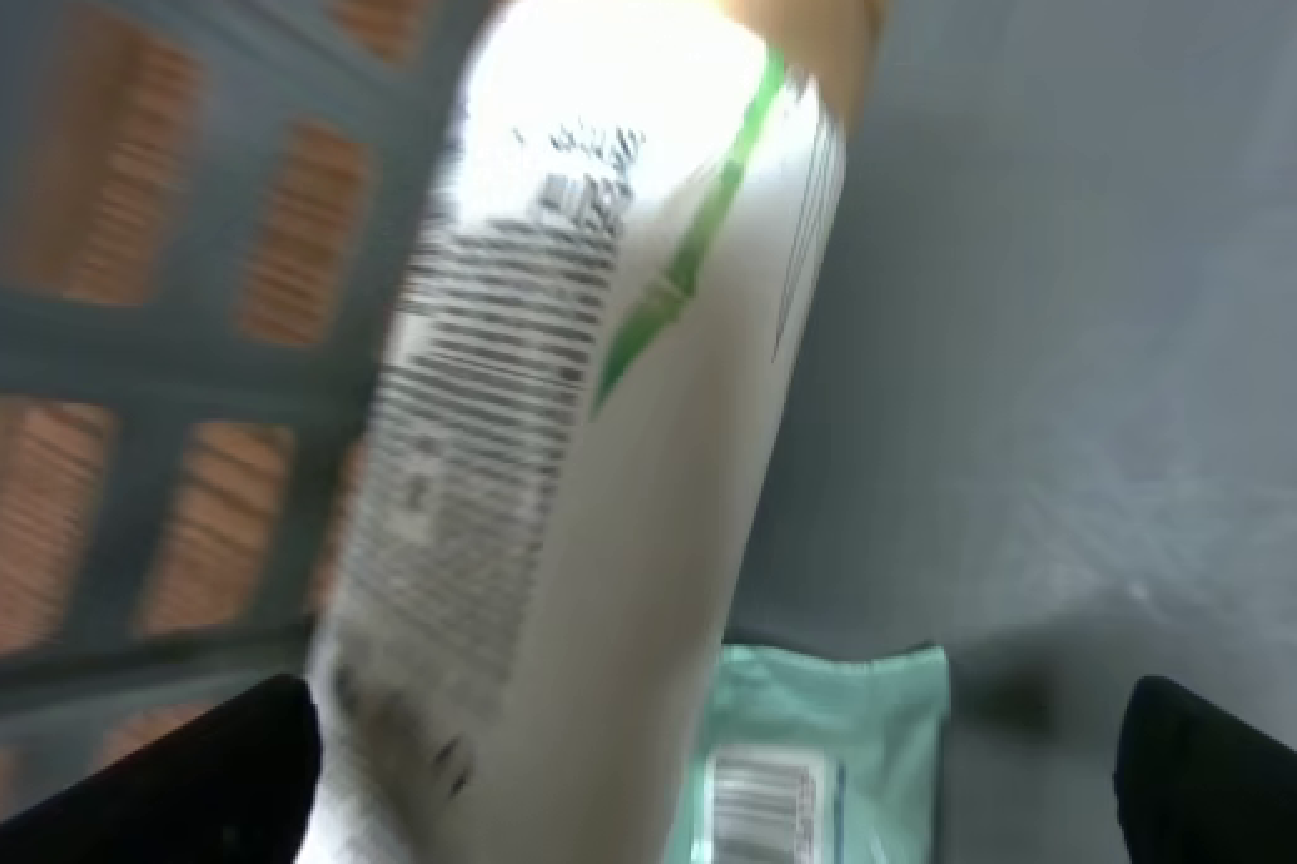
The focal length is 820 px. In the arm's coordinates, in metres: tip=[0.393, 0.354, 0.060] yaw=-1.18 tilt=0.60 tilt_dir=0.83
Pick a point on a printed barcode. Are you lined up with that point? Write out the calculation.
Printed barcode: pixel (767, 782)
Where the gripper would land if lowered straight down: (753, 676)
Gap right in the image ≈ 0.003 m
Gap up in the image ≈ -0.013 m
Image right, in the arm's axes = (cos(yaw), sin(yaw)) = (cos(-1.18), sin(-1.18)) = (0.381, -0.925)
Image up, in the arm's axes = (-sin(yaw), cos(yaw)) = (0.925, 0.381)
Move = gap right * image right + gap up * image up = 0.003 * (0.381, -0.925) + (-0.013) * (0.925, 0.381) = (-0.011, -0.008) m
Goal = tip + move = (0.393, 0.354) + (-0.011, -0.008) = (0.382, 0.346) m
Distance to move = sqrt((-0.011)^2 + (-0.008)^2) = 0.014 m
Lined up (within 0.02 m)? 0.014 < 0.02, so yes
